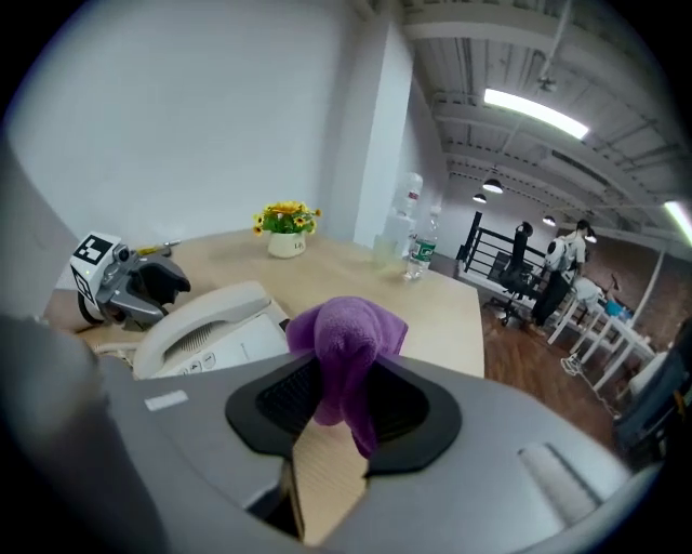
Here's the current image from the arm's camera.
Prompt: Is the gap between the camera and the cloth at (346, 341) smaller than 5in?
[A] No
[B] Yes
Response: B

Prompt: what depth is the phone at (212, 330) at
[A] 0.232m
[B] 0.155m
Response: B

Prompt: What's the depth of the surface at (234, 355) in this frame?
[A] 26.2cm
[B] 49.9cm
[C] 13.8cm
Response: C

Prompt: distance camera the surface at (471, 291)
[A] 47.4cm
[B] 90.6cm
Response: A

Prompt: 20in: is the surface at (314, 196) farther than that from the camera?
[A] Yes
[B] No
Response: A

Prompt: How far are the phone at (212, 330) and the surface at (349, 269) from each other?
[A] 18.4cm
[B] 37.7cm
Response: B

